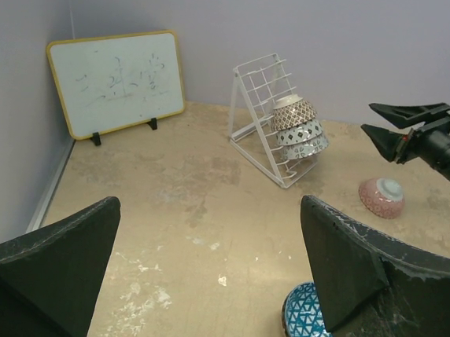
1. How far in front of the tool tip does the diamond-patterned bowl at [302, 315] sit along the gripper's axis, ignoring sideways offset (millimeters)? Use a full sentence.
The along-axis distance from the fingertips to the diamond-patterned bowl at [302, 315] works out to 50 mm.
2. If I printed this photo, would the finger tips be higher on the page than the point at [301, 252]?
Yes.
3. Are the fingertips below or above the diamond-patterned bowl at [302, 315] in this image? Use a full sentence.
In the image, the fingertips are above the diamond-patterned bowl at [302, 315].
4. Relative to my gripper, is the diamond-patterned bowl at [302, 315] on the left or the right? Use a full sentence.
The diamond-patterned bowl at [302, 315] lies to the gripper's right.
